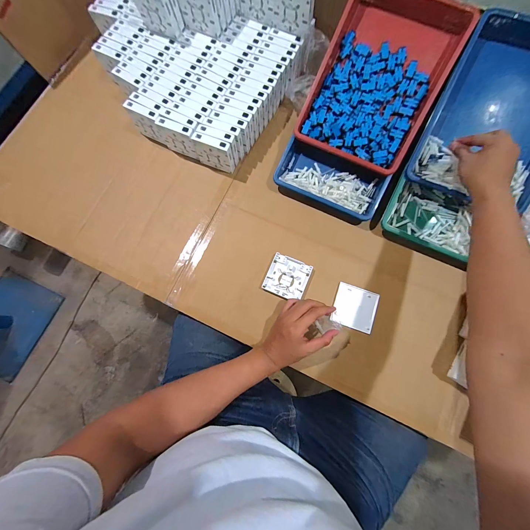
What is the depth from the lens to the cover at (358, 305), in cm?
52.8
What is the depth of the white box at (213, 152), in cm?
58.1
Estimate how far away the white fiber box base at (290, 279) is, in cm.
54.7
